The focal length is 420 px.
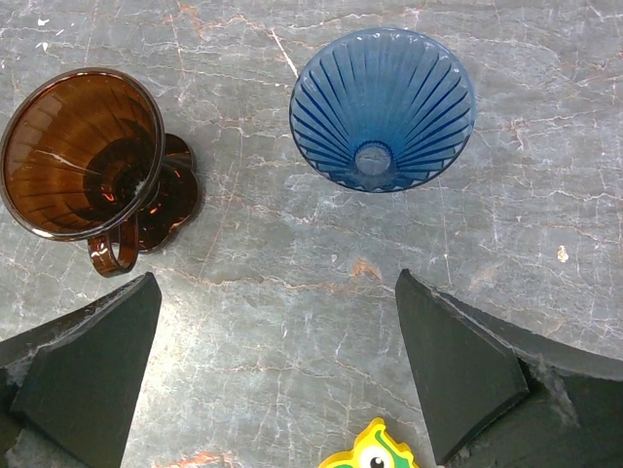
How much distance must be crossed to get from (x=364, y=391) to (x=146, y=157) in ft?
0.712

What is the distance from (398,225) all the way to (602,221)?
0.126 m

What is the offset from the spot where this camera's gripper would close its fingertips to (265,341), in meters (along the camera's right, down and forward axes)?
(-0.019, 0.055, 0.132)

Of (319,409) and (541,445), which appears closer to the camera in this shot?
(541,445)

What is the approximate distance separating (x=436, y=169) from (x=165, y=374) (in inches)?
8.60

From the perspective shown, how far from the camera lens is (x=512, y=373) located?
0.255ft

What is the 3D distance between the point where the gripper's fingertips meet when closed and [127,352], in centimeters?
5.5

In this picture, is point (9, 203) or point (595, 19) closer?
point (9, 203)

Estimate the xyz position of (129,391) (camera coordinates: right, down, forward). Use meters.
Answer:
(-0.052, 0.045, 0.116)

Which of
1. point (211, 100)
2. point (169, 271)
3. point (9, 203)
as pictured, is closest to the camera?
point (9, 203)

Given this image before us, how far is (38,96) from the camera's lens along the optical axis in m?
0.242

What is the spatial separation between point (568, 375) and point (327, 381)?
0.223 metres

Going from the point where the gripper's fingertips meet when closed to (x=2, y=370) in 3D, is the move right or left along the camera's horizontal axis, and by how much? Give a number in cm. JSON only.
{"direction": "left", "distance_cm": 3.8}

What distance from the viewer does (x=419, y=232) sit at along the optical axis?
0.942ft

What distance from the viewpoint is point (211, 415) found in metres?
0.275

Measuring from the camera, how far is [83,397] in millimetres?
89

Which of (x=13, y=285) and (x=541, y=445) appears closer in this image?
(x=541, y=445)

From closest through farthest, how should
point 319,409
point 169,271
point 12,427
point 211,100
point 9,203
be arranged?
point 12,427 < point 9,203 < point 319,409 < point 169,271 < point 211,100

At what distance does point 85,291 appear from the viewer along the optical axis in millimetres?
300

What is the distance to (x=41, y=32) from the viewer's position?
352 mm

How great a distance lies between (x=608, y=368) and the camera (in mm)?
72

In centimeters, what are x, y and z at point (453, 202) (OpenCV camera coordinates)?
(9.4, -2.1, 28.9)

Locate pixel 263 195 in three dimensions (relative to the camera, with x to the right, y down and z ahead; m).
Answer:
(-0.035, -0.028, 0.302)

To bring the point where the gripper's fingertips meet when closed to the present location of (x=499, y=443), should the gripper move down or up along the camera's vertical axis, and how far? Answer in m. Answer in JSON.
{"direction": "down", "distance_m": 0.023}

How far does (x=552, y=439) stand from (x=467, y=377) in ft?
0.094

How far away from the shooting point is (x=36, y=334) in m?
0.086

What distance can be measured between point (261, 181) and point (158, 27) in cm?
16.5
